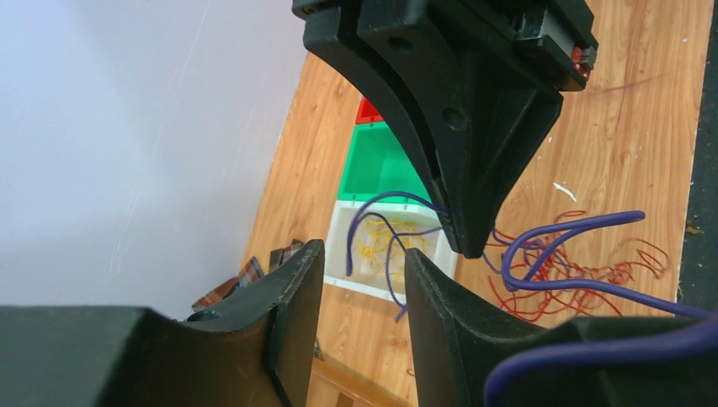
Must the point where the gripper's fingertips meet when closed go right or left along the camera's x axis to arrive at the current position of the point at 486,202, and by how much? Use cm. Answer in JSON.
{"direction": "right", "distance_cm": 5.3}

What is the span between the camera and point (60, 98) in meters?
0.53

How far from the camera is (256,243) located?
76.2cm

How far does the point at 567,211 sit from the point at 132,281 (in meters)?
0.68

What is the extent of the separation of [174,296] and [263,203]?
9.78 inches

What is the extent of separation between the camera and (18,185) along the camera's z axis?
50.1 cm

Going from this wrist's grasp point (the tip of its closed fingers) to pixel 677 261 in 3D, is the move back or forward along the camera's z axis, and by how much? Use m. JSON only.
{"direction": "forward", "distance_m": 0.198}

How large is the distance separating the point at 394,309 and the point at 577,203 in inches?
10.74

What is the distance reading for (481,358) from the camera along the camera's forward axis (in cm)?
5.1

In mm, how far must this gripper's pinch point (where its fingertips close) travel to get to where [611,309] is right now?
345

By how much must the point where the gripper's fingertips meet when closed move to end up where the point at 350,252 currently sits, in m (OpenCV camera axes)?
(-0.021, 0.050, 0.408)

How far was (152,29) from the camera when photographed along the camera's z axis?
0.61 m

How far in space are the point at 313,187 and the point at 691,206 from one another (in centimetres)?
54.7

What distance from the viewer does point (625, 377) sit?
3.1 cm

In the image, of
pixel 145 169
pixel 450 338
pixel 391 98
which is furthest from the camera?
pixel 145 169

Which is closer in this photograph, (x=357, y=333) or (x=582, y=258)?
(x=582, y=258)

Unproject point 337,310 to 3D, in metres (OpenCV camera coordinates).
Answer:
(-0.045, 0.165, 0.583)

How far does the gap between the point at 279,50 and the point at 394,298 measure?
61.8 centimetres

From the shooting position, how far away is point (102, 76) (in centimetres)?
56.2

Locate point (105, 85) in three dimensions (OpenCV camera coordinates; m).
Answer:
(-0.407, -0.191, 0.566)

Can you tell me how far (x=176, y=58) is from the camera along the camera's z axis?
2.102ft

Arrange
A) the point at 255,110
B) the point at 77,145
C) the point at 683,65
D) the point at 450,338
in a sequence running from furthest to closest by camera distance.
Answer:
the point at 255,110 → the point at 77,145 → the point at 683,65 → the point at 450,338

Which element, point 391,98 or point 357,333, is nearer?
point 391,98

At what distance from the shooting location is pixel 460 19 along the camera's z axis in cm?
9.8

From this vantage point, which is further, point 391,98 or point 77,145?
point 77,145

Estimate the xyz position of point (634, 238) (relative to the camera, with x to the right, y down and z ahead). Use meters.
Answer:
(0.278, 0.032, 0.373)

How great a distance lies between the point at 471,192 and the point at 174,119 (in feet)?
2.13
